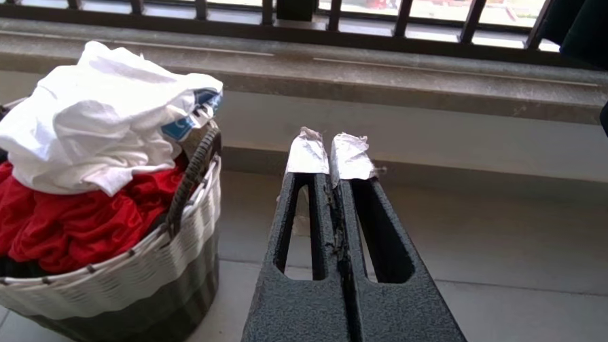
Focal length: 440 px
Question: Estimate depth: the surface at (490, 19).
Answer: The surface at (490, 19) is at a depth of 86.9 centimeters.

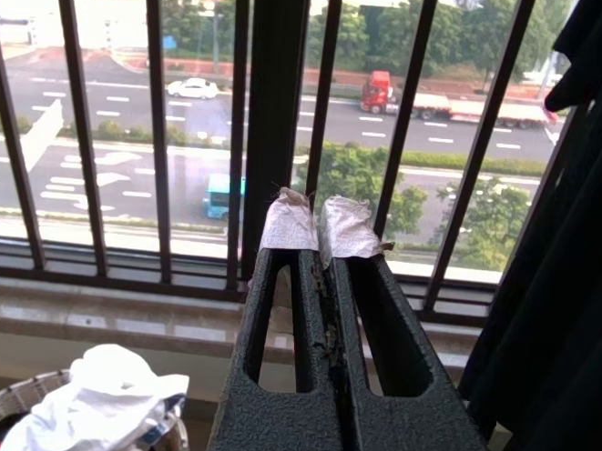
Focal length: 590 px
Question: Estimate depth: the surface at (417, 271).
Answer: The surface at (417, 271) is at a depth of 116.1 centimeters.

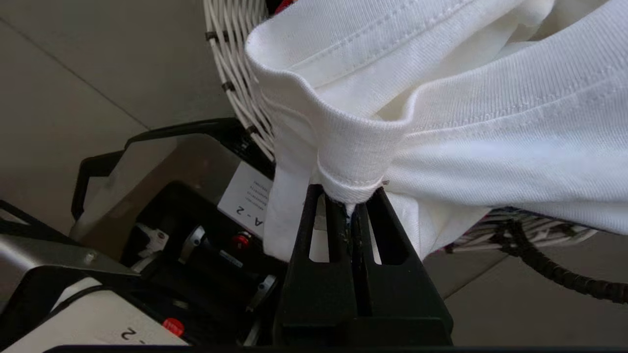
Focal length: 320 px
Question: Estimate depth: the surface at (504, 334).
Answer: The surface at (504, 334) is at a depth of 71.2 centimeters.

